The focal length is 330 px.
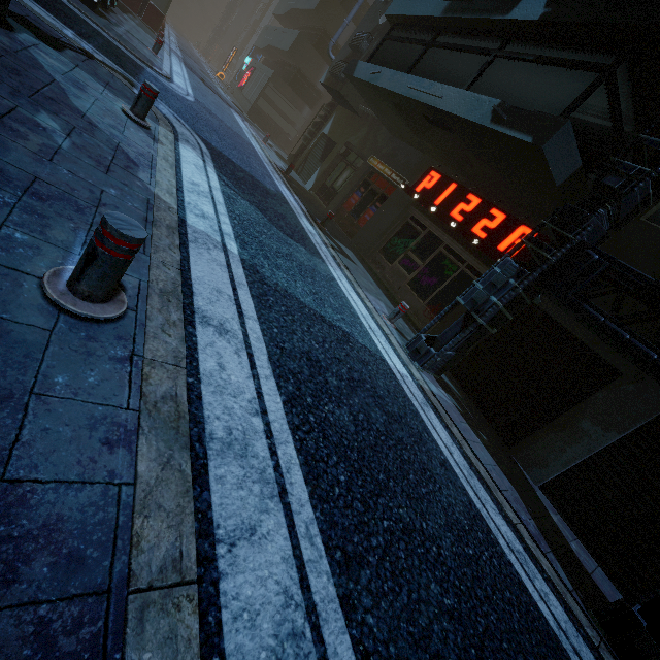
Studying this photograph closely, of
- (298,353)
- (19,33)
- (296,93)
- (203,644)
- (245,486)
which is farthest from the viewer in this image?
(296,93)

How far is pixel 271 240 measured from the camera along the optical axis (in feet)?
19.5

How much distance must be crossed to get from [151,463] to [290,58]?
31.3 metres

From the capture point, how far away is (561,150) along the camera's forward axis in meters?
5.48

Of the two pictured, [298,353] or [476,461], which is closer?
[298,353]

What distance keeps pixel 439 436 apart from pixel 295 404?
2834 mm

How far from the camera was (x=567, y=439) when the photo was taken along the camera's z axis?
6246 mm

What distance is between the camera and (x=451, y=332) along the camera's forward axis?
265 inches

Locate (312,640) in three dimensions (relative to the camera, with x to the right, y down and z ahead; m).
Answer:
(-0.08, 1.51, 1.60)

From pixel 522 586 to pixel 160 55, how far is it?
2036cm

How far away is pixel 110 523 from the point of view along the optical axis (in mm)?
1382

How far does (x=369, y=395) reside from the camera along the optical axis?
412 cm

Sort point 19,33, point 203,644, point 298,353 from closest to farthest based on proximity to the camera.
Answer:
point 203,644
point 298,353
point 19,33

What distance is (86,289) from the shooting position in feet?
6.48

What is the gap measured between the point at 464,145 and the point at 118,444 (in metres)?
9.14

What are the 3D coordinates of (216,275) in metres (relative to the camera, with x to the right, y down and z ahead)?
(-1.23, -0.58, 3.56)

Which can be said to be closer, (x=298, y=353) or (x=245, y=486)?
(x=245, y=486)

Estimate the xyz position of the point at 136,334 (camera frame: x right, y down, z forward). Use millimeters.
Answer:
(-1293, 31, 2207)

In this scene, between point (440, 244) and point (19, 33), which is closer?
point (19, 33)

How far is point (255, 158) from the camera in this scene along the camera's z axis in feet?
39.2

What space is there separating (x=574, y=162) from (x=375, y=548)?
6875 millimetres

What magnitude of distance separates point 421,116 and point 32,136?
1038 cm

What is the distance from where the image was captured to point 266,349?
321cm
